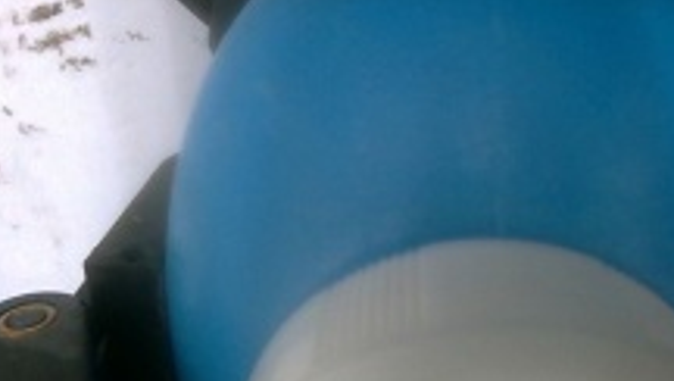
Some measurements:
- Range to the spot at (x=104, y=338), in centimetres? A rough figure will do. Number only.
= 9
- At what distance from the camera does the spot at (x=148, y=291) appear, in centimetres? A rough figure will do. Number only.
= 9
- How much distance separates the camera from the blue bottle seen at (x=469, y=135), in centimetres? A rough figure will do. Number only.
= 8
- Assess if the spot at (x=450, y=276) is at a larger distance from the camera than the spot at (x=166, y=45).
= No.
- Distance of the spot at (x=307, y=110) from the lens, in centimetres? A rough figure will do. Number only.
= 8
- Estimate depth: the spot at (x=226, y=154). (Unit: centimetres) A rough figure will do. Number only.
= 8
